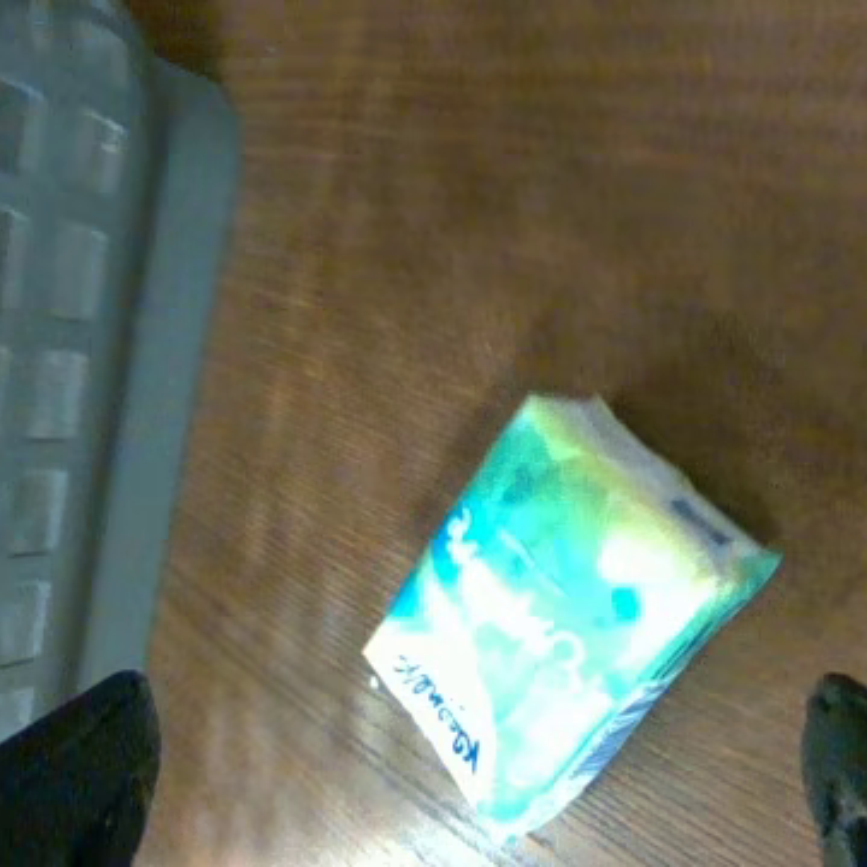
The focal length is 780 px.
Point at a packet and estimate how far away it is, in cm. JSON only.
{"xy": [586, 574], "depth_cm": 14.2}
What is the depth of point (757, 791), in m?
0.149
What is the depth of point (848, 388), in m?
0.143
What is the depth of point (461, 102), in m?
0.211
